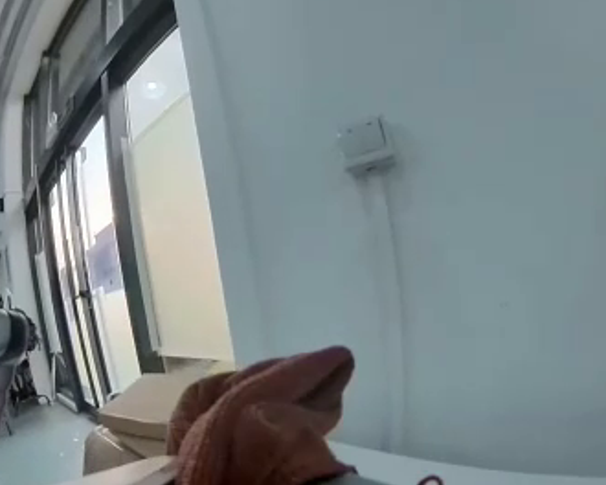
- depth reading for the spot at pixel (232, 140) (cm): 62.2
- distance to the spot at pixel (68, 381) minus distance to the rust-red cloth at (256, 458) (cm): 167.7
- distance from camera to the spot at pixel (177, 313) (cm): 113.5
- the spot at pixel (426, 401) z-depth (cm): 43.1
